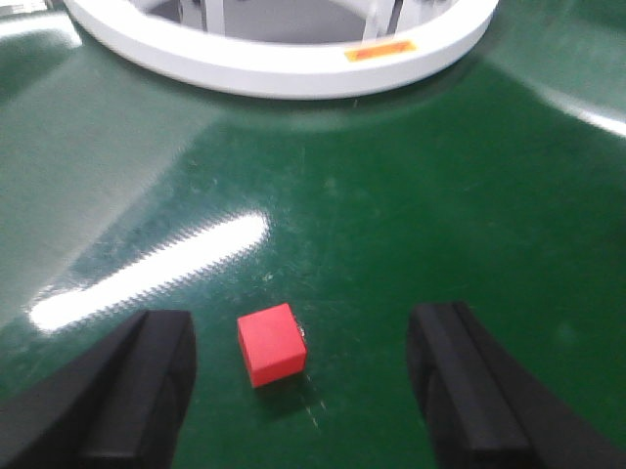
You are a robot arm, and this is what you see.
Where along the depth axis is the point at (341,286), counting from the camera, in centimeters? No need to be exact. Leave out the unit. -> 37
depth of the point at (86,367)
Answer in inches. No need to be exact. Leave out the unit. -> 3
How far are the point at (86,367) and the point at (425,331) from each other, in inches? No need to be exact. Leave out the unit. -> 3
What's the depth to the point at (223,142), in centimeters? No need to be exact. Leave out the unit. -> 46
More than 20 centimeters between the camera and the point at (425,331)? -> Nope
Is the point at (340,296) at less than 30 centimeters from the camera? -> Nope
